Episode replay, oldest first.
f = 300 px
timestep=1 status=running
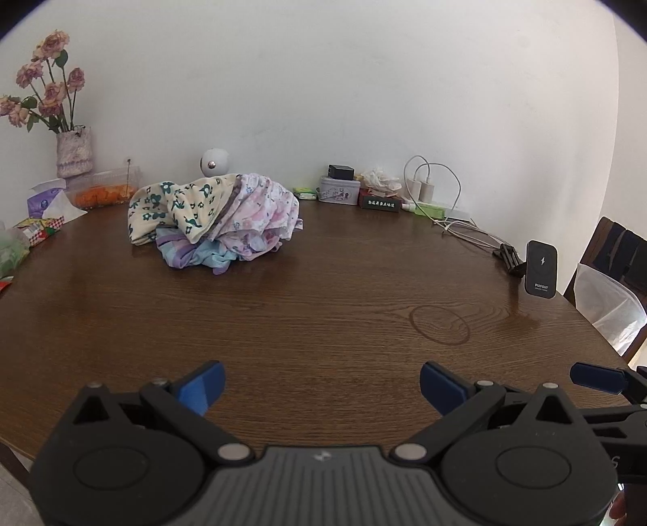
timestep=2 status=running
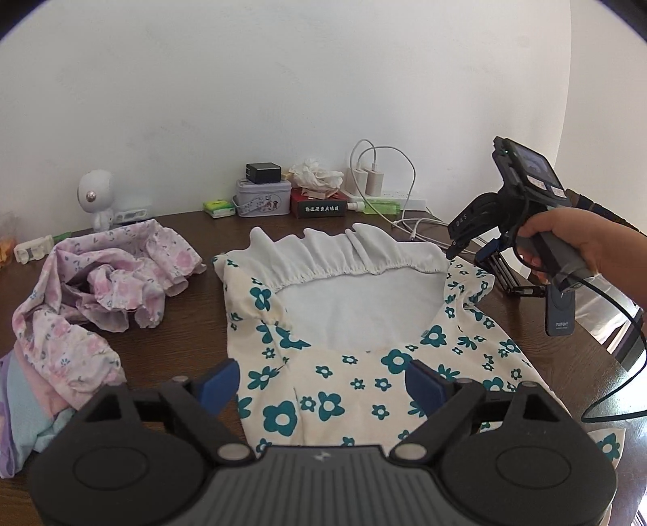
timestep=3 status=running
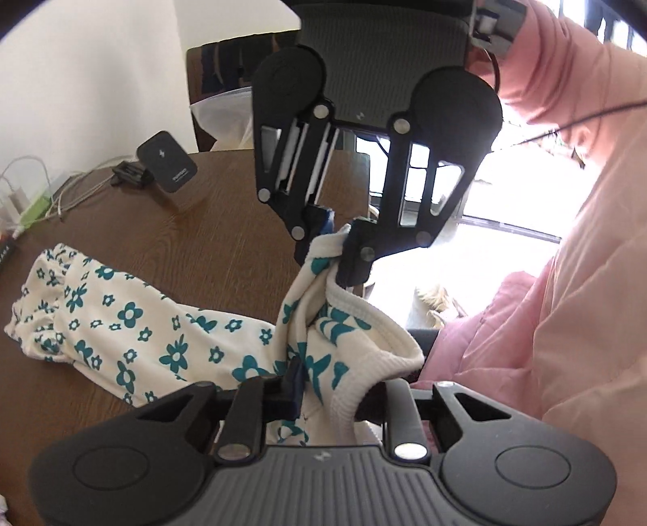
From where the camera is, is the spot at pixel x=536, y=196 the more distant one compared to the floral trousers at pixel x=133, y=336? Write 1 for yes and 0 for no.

1

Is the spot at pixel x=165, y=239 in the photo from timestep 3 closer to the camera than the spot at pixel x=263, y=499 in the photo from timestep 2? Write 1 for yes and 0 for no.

0

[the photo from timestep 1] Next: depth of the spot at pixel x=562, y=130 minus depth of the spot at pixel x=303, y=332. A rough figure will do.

Approximately 41 centimeters

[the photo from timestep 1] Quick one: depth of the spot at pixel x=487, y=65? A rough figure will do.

Approximately 62 centimeters

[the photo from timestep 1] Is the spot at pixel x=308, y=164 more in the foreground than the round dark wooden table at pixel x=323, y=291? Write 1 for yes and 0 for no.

0

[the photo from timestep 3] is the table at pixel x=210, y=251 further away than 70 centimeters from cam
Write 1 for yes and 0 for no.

0

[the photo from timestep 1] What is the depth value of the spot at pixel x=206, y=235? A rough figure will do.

Approximately 39 centimeters

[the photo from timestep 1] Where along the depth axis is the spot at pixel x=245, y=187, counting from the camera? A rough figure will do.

Approximately 38 centimeters

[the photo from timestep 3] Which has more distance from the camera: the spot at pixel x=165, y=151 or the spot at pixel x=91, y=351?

The spot at pixel x=165, y=151

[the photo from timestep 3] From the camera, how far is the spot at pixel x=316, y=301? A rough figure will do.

Approximately 14 centimeters

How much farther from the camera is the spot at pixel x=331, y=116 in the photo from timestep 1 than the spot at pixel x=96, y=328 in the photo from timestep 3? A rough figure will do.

49 centimeters

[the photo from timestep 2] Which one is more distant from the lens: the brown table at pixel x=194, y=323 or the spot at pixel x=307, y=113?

The spot at pixel x=307, y=113

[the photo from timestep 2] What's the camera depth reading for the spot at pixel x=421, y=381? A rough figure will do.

Approximately 12 centimeters

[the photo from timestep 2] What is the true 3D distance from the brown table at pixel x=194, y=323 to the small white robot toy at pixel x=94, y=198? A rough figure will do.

Approximately 33 centimeters

